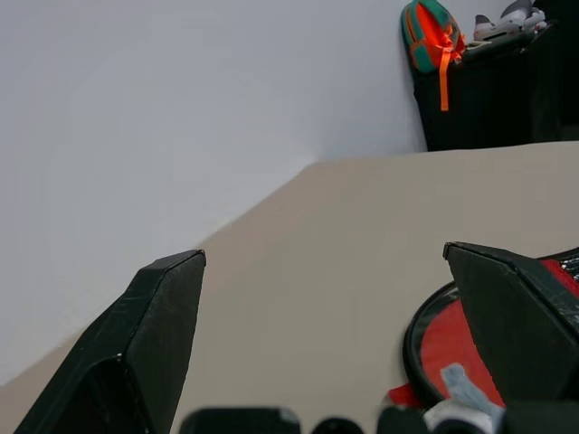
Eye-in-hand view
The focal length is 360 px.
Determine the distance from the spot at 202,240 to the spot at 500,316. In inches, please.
Approximately 27.5 inches.

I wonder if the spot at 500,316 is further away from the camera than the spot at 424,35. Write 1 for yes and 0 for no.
0

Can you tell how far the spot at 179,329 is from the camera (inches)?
Looks like 3.2 inches.

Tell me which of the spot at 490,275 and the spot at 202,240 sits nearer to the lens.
Pretty sure it's the spot at 490,275.

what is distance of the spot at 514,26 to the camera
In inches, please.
It's 41.4 inches away.

